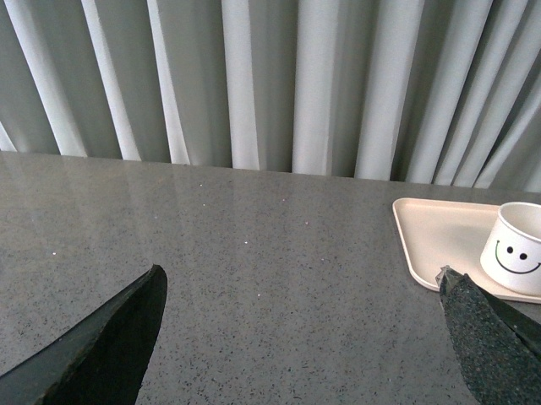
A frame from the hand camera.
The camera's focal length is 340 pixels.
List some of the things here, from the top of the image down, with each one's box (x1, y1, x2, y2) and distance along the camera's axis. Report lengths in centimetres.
1. beige tray: [393, 198, 541, 304]; 52.8 cm
2. white smiley face mug: [480, 202, 541, 295]; 40.9 cm

